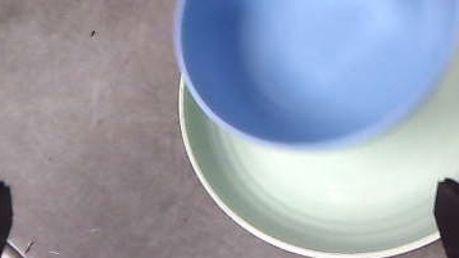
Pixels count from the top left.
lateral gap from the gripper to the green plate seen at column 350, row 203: 2.7 inches right.
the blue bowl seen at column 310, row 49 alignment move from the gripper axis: 1.9 inches right, 1.6 inches down.
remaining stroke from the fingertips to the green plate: 6.2 inches.
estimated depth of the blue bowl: 12.9 inches.
